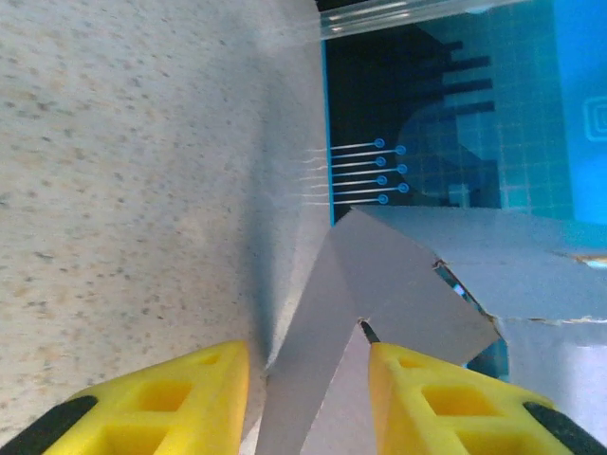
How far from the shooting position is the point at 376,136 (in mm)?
725

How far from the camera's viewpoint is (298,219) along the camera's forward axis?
45.3 centimetres

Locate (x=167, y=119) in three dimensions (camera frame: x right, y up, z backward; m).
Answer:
(-0.077, 0.060, -0.207)

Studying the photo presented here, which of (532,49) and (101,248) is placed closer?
(101,248)

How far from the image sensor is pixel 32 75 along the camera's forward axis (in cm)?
13.1

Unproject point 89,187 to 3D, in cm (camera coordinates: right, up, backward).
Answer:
(-8.9, 1.6, -15.2)

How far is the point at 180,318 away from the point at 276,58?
1.042ft

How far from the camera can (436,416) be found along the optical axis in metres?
0.059

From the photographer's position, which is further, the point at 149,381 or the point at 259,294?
the point at 259,294

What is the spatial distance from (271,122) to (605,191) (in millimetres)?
586

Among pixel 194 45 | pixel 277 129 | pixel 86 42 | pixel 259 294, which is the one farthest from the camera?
pixel 277 129

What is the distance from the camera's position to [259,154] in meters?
0.339

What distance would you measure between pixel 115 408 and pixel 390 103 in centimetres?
74.3

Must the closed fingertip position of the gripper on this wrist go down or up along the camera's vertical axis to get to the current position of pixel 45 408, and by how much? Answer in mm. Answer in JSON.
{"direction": "down", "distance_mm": 29}

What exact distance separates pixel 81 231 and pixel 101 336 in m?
0.045

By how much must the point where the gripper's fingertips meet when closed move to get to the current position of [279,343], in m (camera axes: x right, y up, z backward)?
(-0.025, -0.079, -0.265)

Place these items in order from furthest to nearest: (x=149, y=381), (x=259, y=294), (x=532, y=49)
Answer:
(x=532, y=49), (x=259, y=294), (x=149, y=381)

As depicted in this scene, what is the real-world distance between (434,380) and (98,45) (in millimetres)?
183

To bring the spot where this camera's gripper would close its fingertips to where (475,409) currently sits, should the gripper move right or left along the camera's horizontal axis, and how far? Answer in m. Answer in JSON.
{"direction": "right", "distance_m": 0.030}

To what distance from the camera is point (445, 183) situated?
0.684m

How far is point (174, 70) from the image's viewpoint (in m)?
0.216

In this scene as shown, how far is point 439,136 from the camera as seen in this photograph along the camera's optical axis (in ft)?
2.271

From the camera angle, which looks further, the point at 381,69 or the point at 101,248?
the point at 381,69

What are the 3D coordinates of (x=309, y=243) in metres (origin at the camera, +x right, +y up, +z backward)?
(0.008, -0.022, -0.497)

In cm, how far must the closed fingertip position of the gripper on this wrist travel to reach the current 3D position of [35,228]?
10.7

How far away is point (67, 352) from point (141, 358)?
42mm

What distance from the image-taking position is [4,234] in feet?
0.386
